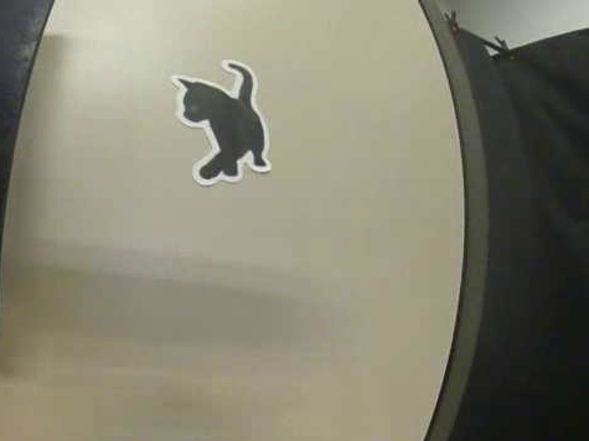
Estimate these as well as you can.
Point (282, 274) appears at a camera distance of 16.5 centimeters.
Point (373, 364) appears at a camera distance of 18.0 centimeters.
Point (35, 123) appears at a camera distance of 13.2 centimeters.
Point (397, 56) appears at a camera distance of 21.4 centimeters.
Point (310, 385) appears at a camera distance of 16.5 centimeters.
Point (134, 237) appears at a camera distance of 14.2 centimeters.
